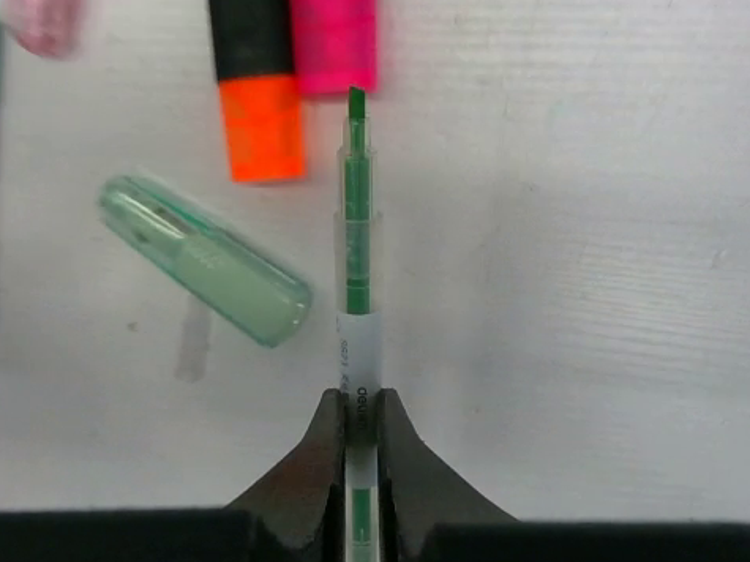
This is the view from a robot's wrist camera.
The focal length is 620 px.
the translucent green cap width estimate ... 26 millimeters
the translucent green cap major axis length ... 88 millimeters
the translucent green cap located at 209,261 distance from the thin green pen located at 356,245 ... 106 millimeters
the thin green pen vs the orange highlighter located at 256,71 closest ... the thin green pen
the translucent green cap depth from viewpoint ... 218 millimeters
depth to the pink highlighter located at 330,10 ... 184 millimeters
